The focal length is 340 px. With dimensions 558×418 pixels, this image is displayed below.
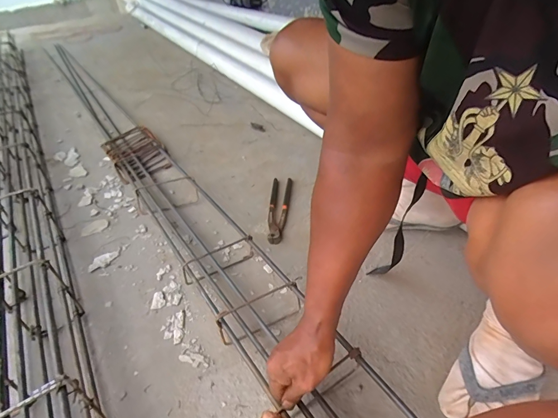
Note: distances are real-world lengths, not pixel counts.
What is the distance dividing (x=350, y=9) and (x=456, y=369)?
50.5 centimetres

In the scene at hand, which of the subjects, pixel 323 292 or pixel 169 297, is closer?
pixel 323 292

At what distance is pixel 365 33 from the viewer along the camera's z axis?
0.248 meters

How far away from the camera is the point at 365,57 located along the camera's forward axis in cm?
26.0

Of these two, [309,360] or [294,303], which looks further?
[294,303]

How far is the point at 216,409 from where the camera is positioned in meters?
0.509

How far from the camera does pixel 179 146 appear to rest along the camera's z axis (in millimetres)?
1070

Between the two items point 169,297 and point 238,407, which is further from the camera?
point 169,297

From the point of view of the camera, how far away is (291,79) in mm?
555

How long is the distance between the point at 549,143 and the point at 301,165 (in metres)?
0.795

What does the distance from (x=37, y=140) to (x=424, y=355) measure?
4.311 ft

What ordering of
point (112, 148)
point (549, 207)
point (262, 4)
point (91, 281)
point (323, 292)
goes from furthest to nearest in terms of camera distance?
point (262, 4), point (112, 148), point (91, 281), point (323, 292), point (549, 207)

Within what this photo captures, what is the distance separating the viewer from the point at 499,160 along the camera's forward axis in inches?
9.12

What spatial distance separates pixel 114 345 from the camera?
0.595 m

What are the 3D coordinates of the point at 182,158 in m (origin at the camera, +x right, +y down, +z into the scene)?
(-0.289, -0.151, 1.029)

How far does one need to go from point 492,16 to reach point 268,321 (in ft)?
1.764

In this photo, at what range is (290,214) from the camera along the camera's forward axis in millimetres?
821

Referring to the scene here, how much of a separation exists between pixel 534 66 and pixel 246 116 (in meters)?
1.076

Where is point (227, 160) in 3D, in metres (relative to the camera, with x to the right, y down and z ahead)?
(-0.152, -0.145, 1.019)

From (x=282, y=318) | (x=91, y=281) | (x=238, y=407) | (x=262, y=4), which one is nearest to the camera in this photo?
(x=238, y=407)

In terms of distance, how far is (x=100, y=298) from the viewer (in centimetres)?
67.3

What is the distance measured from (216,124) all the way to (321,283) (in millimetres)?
921

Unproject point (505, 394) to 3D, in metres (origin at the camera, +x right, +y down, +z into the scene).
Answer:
(0.305, 0.251, 0.462)
